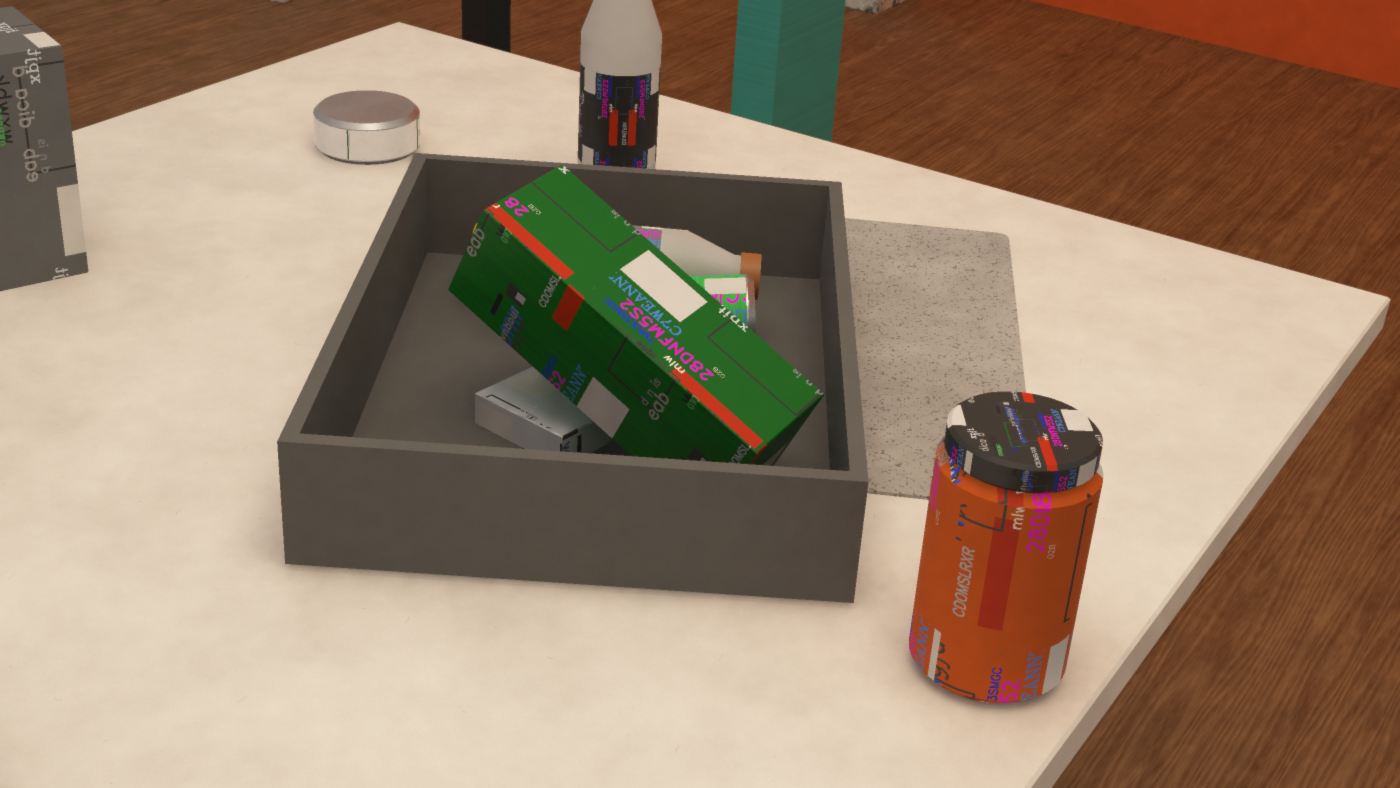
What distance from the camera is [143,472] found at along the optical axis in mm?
1014

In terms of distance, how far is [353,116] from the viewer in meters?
1.426

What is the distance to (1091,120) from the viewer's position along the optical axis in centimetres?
363.3

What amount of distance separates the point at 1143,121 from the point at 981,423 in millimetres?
2965

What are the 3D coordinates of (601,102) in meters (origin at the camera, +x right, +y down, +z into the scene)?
(-0.073, -0.215, 1.320)

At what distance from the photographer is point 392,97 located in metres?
1.469

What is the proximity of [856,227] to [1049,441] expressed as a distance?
1.857 ft

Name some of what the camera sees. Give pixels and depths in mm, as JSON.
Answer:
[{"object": "can", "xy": [366, 127], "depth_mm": 1413}, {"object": "box", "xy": [627, 330], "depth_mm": 963}]

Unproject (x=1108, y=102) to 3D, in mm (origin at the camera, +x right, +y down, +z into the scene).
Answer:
(854, -609, 3736)

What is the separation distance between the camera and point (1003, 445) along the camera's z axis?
82.4 cm

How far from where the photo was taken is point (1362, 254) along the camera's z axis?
311.2cm

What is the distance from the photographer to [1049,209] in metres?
1.433

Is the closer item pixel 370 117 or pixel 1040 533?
pixel 1040 533

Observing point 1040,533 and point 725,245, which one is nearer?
point 1040,533

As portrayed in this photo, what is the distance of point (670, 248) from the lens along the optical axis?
3.730 ft

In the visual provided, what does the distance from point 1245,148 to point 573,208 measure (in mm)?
2810

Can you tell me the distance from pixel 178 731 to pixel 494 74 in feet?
3.054

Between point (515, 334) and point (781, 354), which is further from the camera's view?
point (781, 354)
